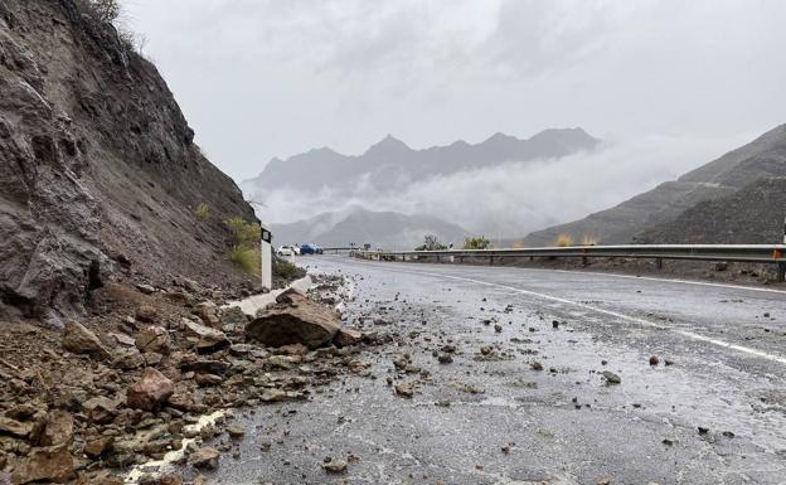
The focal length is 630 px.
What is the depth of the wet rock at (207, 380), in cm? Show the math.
Opposite edges: (195, 380), (223, 380)
Physical size ≈ 22.6 cm
Size in the image = 223 - 195 = 28 px
Depth = focal length * physical size / size in the image = 630 * 22.6 / 28 = 508.5 cm
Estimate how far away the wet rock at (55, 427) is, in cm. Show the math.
Opposite edges: (57, 409), (57, 446)
Physical size ≈ 20.5 cm
Size in the image = 446 - 409 = 37 px
Depth = focal length * physical size / size in the image = 630 * 20.5 / 37 = 349.1 cm
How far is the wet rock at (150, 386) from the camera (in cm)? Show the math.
Opposite edges: (164, 374), (133, 408)
Physical size ≈ 30.5 cm
Size in the image = sqrt((164 - 133)^2 + (408 - 374)^2) = 46 px
Depth = focal length * physical size / size in the image = 630 * 30.5 / 46 = 417.7 cm
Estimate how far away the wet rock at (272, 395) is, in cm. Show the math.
Opposite edges: (260, 396), (285, 396)
Physical size ≈ 19.5 cm
Size in the image = 285 - 260 = 25 px
Depth = focal length * physical size / size in the image = 630 * 19.5 / 25 = 491.4 cm
